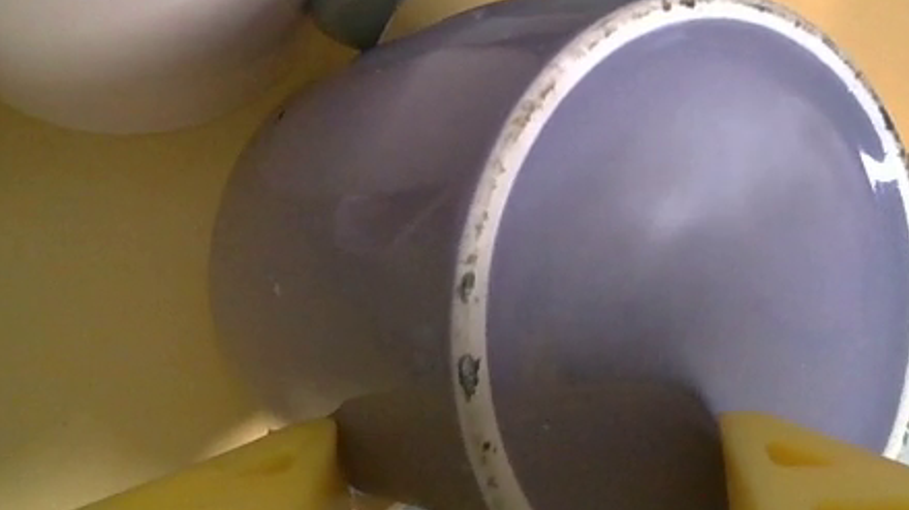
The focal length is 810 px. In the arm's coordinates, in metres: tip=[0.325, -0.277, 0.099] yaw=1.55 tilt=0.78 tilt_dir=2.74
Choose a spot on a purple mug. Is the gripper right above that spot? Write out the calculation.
Purple mug: pixel (674, 288)
Spot straight below the gripper: (530, 458)
Offset right in the picture ≈ 0.016 m
Offset up in the picture ≈ 0.019 m
Picture right, in the arm's axes = (cos(yaw), sin(yaw)) = (cos(1.55), sin(1.55)) = (0.021, 1.000)
Picture up, in the arm's axes = (-sin(yaw), cos(yaw)) = (-1.000, 0.021)
Move = offset right × picture right + offset up × picture up = 0.016 × (0.021, 1.000) + 0.019 × (-1.000, 0.021) = (-0.019, 0.016) m
Target = tip + move = (0.325, -0.277) + (-0.019, 0.016) = (0.306, -0.261) m
Distance to move = √((-0.019)² + 0.016²) = 0.025 m
Lined up (within 0.02 m)? 0.025 ≥ 0.02, so no
